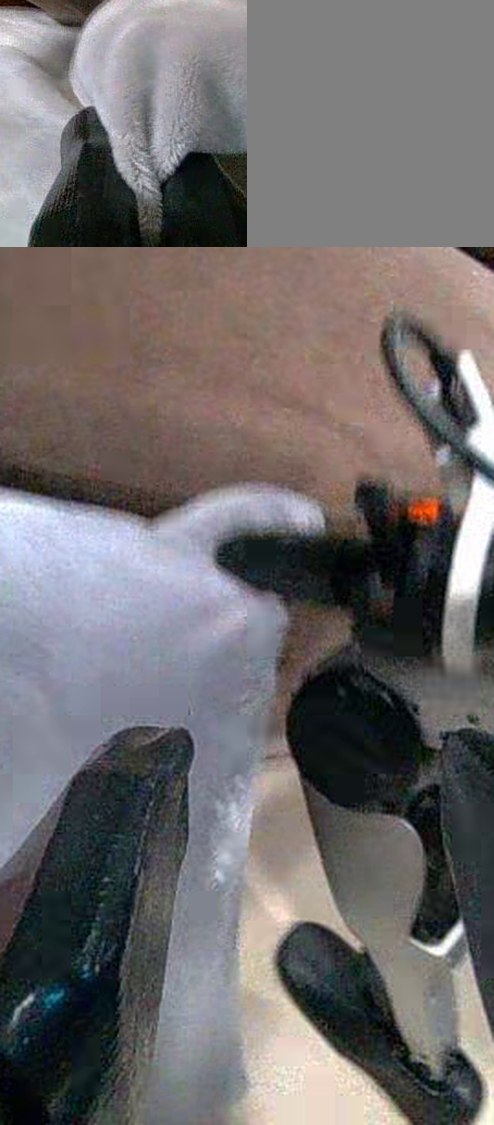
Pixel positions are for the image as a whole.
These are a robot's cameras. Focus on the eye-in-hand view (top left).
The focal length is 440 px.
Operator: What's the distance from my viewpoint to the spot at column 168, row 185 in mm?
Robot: ~66 millimetres.
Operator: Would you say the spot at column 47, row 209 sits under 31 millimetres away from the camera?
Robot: No.
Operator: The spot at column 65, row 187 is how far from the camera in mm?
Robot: ~66 millimetres.
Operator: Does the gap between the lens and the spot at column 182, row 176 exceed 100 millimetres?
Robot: No.
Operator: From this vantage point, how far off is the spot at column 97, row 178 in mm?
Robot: ~65 millimetres.
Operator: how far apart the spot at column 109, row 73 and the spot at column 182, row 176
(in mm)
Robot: ~21 millimetres.
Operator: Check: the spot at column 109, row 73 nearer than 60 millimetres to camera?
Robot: No.
